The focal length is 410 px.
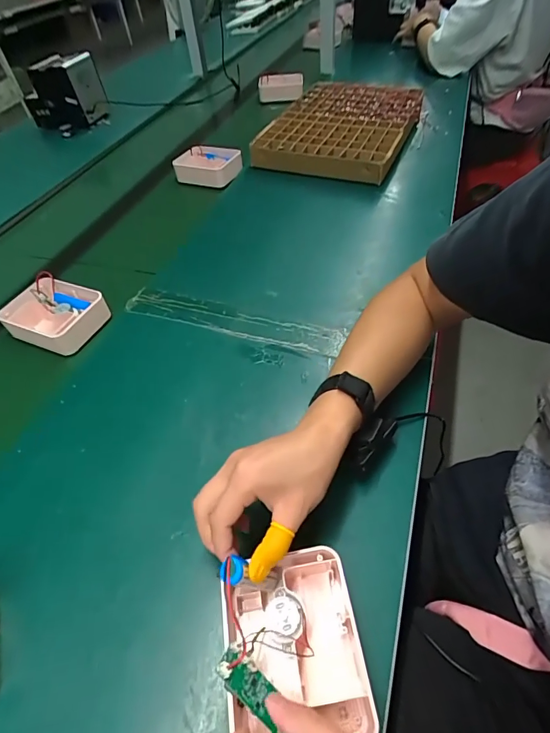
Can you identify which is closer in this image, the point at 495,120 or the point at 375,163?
the point at 375,163

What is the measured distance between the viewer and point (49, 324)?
1.984ft

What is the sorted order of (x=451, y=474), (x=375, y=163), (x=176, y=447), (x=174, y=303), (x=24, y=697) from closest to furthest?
(x=24, y=697)
(x=176, y=447)
(x=451, y=474)
(x=174, y=303)
(x=375, y=163)

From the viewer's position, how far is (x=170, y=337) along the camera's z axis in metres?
0.556

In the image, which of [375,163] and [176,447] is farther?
[375,163]

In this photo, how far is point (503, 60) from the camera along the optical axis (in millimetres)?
1131

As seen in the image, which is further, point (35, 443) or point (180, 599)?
point (35, 443)

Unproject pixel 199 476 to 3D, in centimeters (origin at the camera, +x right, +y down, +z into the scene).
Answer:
(-8.1, 11.7, 43.6)

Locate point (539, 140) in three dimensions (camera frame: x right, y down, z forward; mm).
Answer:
(861, -735, 1327)

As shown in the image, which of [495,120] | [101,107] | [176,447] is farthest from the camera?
[495,120]

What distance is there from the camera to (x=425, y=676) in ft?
1.293

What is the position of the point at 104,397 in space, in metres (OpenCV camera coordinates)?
(-0.209, 0.039, 0.500)

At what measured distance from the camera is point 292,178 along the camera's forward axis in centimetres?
84.4

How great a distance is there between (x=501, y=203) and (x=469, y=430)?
1.008 metres

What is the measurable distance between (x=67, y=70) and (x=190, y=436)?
109.0 cm

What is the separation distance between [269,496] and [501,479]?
33.6cm

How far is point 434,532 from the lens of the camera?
0.485m

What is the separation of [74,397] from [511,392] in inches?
46.26

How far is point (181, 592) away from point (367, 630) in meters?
0.164

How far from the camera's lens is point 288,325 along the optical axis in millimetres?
564

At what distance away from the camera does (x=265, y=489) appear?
32.0 centimetres

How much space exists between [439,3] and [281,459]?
5.694 feet

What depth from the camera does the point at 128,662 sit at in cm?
32.9
